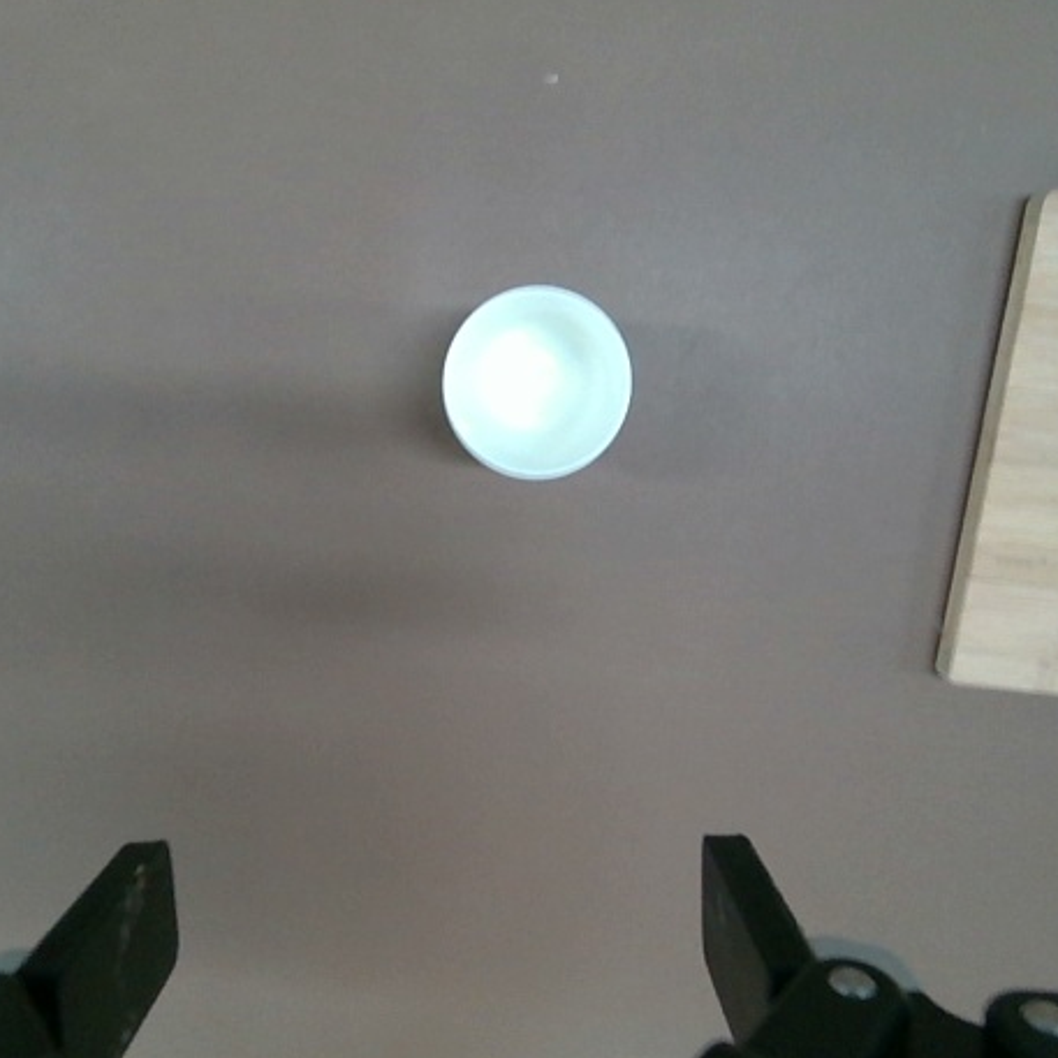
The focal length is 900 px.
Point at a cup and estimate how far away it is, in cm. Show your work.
Pixel: (538, 383)
Endpoints: (538, 285), (538, 480)
Apparent size = 480 - 285 = 195 px
Physical size ≈ 7.8 cm
Depth = focal length × physical size / apparent size = 900 × 7.8 / 195 = 36.0 cm
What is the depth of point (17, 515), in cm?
46.2
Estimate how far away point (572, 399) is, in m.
0.384
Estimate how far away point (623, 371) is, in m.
0.364
